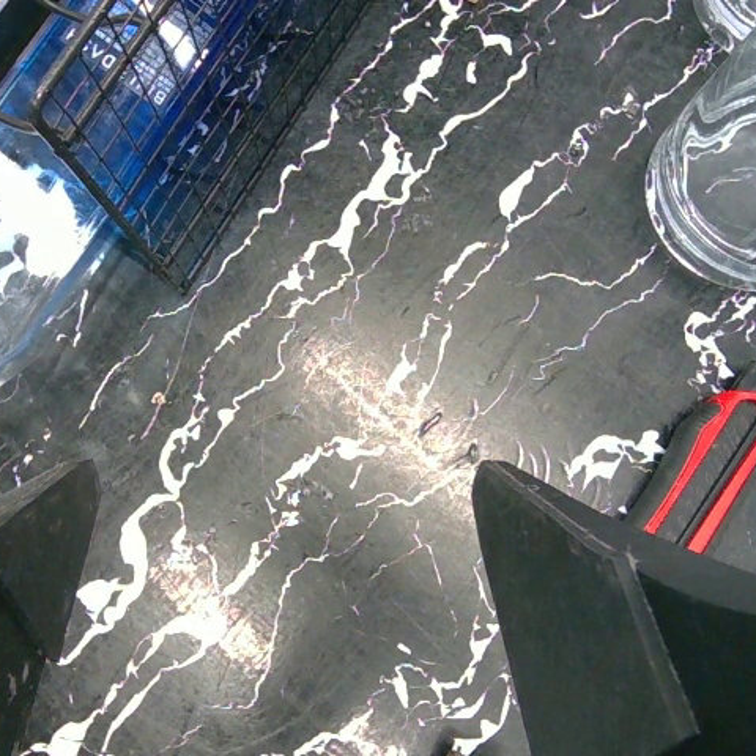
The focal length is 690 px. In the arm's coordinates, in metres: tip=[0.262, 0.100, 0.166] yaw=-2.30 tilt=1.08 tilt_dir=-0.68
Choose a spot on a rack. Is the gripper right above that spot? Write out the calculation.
Rack: at (181, 77)
Going straight down, the gripper lands at: (312, 498)
Error right in the image ≈ -0.046 m
Error up in the image ≈ 0.158 m
Image right, in the arm's axes = (cos(yaw), sin(yaw)) = (cos(-2.30), sin(-2.30)) = (-0.666, -0.746)
Image up, in the arm's axes = (-sin(yaw), cos(yaw)) = (0.746, -0.666)
Move = error right · image right + error up · image up = -0.046 · (-0.666, -0.746) + 0.158 · (0.746, -0.666) = (0.149, -0.071) m
Target = tip + move = (0.262, 0.100) + (0.149, -0.071) = (0.411, 0.029) m
Distance to move = √(0.149² + (-0.071)²) = 0.165 m
Lined up (within 0.02 m)? 0.165 ≥ 0.02, so no
